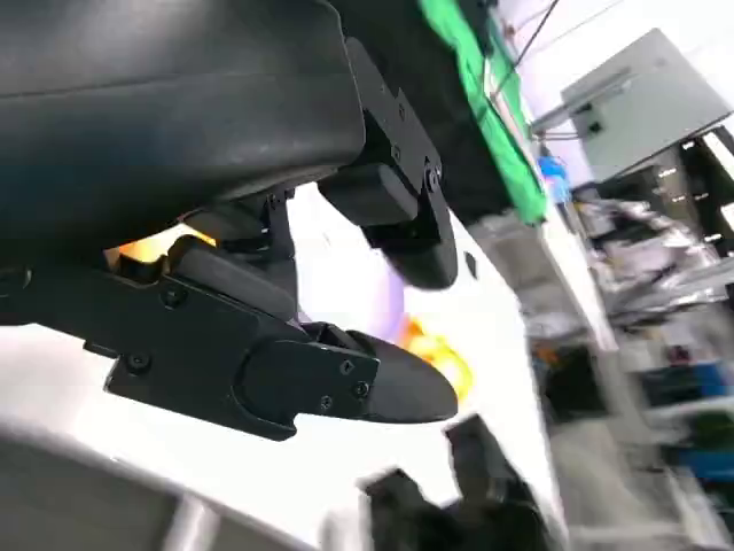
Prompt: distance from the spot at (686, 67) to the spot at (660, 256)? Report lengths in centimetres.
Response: 98.9 centimetres

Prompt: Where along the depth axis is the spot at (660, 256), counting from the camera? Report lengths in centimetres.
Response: 195.5 centimetres

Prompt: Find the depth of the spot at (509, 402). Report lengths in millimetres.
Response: 653 millimetres

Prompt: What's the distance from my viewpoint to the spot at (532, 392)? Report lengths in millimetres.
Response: 769 millimetres

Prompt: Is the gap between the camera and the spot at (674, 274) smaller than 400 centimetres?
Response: Yes

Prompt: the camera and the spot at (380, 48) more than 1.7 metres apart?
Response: No

